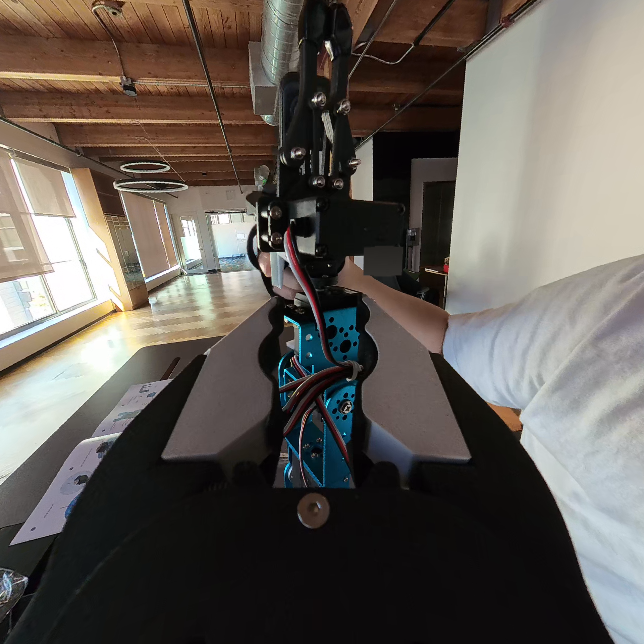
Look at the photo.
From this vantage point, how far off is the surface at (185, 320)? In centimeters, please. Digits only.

492.0

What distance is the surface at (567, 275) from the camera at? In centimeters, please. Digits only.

201.0

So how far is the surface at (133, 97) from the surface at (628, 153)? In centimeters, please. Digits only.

560.1

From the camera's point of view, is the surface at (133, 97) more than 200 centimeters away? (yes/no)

Yes.

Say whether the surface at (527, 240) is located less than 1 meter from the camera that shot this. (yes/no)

No.

